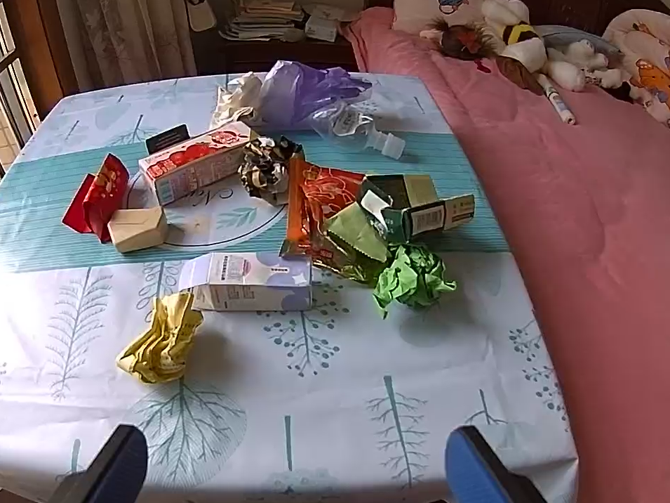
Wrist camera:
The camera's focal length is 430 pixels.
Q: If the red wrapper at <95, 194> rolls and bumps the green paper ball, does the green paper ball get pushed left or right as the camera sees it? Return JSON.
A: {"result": "right"}
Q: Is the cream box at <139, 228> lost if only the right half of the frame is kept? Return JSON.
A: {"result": "yes"}
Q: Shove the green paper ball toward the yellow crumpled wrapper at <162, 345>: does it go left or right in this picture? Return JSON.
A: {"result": "left"}
